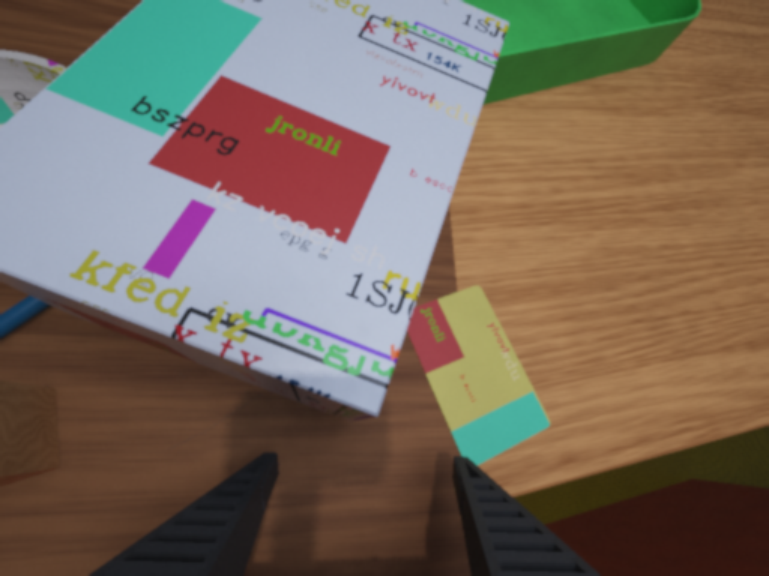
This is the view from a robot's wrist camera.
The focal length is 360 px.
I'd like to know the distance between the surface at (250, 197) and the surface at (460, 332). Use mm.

132 mm

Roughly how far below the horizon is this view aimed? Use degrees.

66 deg

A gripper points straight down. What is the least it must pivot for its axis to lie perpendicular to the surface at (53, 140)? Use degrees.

0 deg

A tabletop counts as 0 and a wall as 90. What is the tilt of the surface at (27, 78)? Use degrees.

75 deg

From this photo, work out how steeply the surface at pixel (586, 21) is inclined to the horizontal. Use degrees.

0 deg

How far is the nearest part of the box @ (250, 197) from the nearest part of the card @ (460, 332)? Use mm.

6 mm

